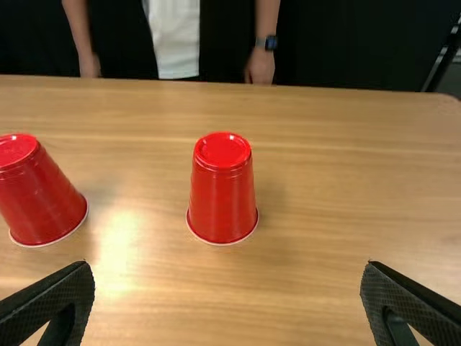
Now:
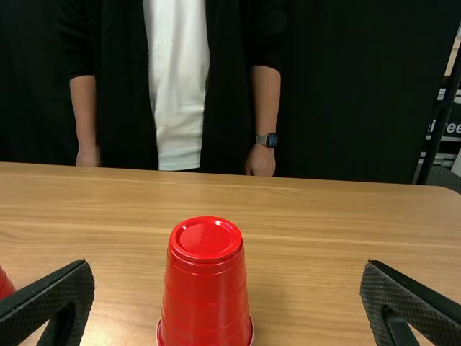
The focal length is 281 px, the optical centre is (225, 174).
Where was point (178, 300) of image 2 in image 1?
[202, 196]
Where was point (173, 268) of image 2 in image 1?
[198, 174]
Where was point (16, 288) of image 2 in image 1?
[70, 189]
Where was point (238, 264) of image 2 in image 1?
[248, 170]
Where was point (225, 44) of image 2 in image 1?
out of view
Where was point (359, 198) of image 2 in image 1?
[359, 106]
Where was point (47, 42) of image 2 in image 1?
out of view
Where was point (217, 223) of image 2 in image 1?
[231, 137]
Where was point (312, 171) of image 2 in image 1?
[319, 76]
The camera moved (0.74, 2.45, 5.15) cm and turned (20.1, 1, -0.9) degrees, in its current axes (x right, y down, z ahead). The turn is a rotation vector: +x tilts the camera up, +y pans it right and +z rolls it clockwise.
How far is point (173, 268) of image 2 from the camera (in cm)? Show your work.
Match in image 1: (198, 174)
Lens distortion: small
Without the rotation = (198, 174) rotated by (-20.1, -1, 0.9) degrees = (190, 276)
Disparity in x = 190 − 173 = 17 px
Pixels from centre = 190 − 225 = -35 px
Depth = (focal length × move right − pixels from centre × move ahead) ÷ disparity = (281 × 0.74 − (-35) × 5.15) ÷ 17 = (207.94 − (-180.25)) ÷ 17 = 388.19 ÷ 17 = 22.8 cm
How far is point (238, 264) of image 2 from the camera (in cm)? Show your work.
Match in image 1: (248, 170)
Lens distortion: small
Without the rotation = (248, 170) rotated by (-20.1, -1, 0.9) degrees = (243, 273)
Disparity in y = 273 − 264 = 9 px, too small to triangulate
Depth by eye ≈ 22.8 cm
